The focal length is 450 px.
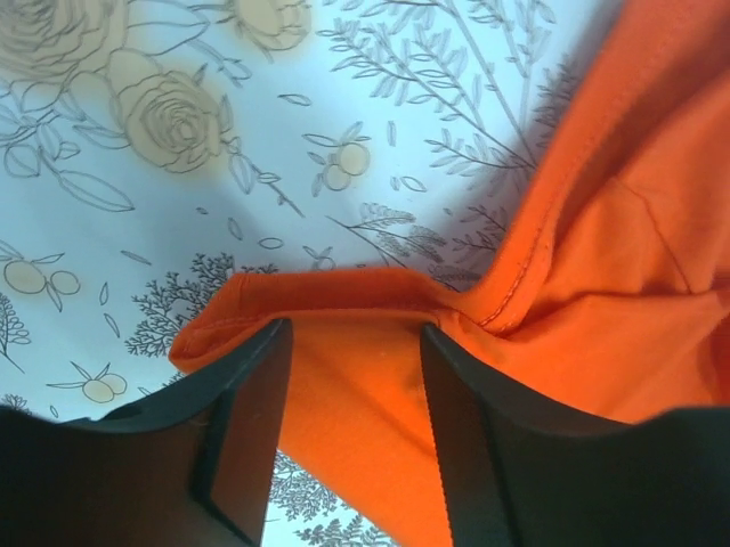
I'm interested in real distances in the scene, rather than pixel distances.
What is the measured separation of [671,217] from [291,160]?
13.6 centimetres

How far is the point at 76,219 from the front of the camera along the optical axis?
0.130 metres

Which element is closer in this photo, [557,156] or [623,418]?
[557,156]

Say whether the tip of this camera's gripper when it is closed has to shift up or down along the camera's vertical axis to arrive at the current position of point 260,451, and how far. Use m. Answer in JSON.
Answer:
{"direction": "down", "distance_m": 0.023}

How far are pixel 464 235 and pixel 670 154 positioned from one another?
7.2 cm

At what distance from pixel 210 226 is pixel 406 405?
96 mm

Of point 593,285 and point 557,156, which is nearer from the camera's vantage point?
point 557,156

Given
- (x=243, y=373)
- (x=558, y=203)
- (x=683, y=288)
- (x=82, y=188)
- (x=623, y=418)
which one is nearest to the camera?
(x=243, y=373)

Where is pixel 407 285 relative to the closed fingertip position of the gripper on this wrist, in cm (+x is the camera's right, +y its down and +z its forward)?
(1.9, -1.5, 0.6)

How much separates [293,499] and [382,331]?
0.105m

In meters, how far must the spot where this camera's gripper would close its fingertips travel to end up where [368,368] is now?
0.019

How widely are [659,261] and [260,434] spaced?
0.156 m

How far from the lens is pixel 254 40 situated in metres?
0.118

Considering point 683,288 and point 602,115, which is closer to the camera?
point 602,115

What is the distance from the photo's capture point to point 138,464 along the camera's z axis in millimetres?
49

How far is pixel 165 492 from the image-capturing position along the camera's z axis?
0.187 feet

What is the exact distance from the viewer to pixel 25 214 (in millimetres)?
127

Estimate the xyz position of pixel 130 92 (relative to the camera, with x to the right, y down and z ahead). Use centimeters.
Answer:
(-6.0, -4.9, 11.8)

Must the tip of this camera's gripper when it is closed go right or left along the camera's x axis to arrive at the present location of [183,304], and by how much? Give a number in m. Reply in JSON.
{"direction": "left", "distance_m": 0.056}

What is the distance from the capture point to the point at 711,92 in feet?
0.461

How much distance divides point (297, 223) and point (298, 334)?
0.121 ft

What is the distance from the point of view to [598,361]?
17.8 cm

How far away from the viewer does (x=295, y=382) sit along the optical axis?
0.520 feet

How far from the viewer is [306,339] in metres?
0.152

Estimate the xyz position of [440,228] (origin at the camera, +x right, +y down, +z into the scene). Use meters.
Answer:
(0.029, -0.017, 0.154)

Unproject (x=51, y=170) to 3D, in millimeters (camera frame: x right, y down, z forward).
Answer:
(-84, -30, 123)

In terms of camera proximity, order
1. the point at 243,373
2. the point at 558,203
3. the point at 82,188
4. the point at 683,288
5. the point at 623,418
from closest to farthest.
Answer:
the point at 243,373
the point at 82,188
the point at 558,203
the point at 683,288
the point at 623,418
